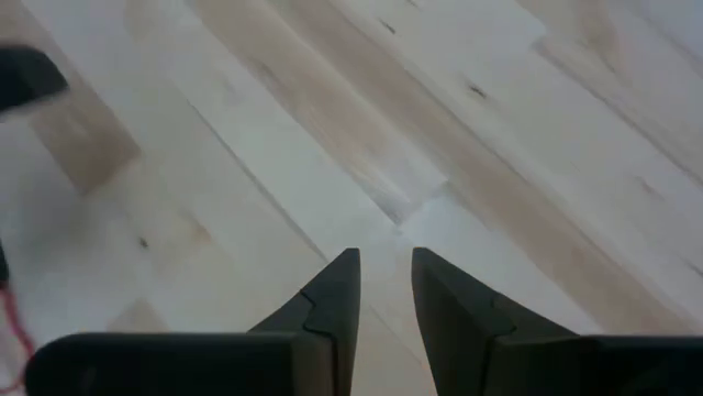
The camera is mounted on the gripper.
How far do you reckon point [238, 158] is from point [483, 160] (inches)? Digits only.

6.1

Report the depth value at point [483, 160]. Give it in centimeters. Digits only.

22.5

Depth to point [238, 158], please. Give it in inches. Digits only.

9.0

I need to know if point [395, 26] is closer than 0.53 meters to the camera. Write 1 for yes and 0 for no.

1

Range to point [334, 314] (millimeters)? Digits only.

66

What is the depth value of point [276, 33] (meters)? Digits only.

0.251

